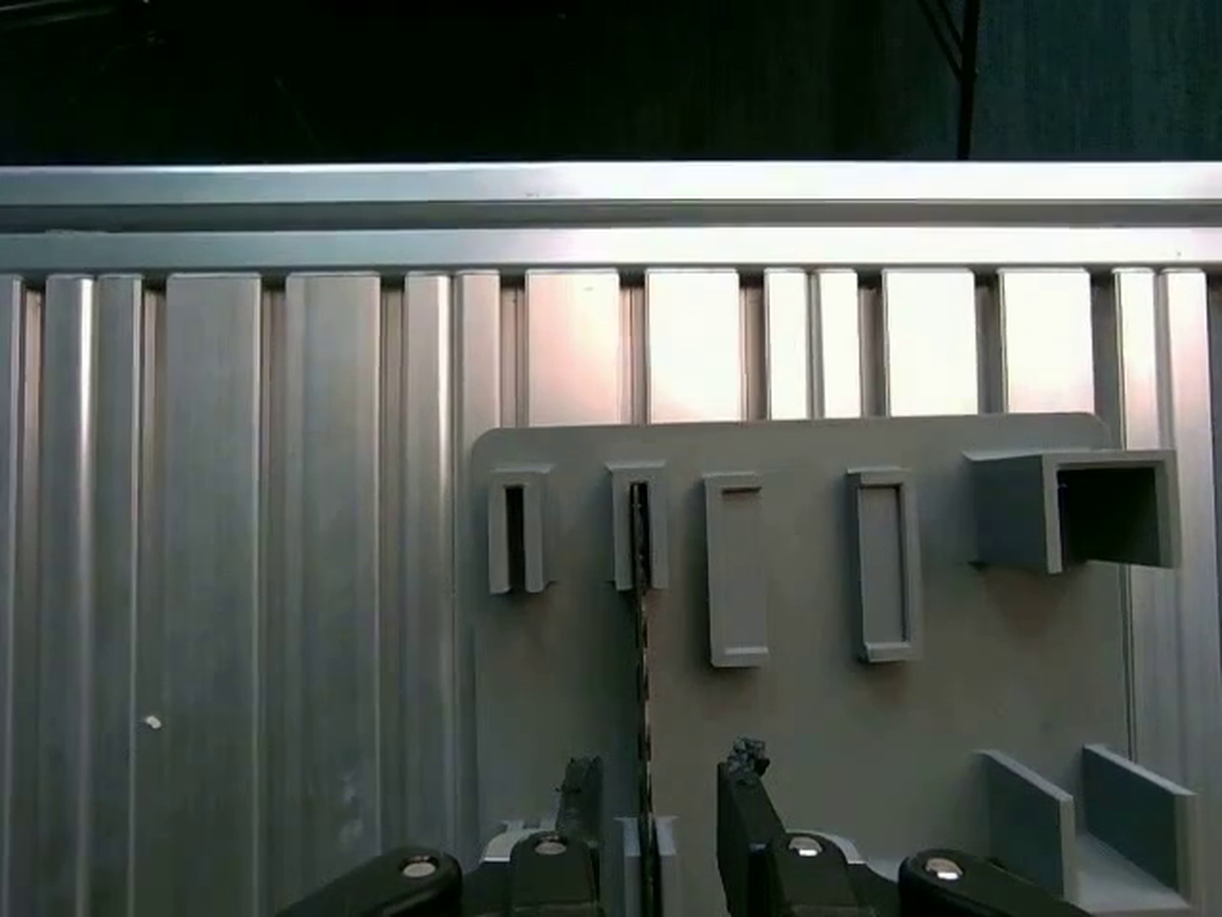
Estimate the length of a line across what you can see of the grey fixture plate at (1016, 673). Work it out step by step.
True size ≈ 20.9 cm
Edges: (476, 674), (1123, 656)
Apparent size = √((1123 - 476)² + (674 - 656)²) = 647 px
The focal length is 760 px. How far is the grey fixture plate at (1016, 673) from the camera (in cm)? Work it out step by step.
Distance = focal length × true size / apparent size = 760 × 20.9 / 647 = 24.6 cm
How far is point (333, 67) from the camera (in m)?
1.083
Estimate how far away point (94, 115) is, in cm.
107.0
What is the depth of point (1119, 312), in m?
0.253
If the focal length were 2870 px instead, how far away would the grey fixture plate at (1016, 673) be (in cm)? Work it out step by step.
Distance = focal length × true size / apparent size = 2870 × 20.9 / 647 = 92.7 cm
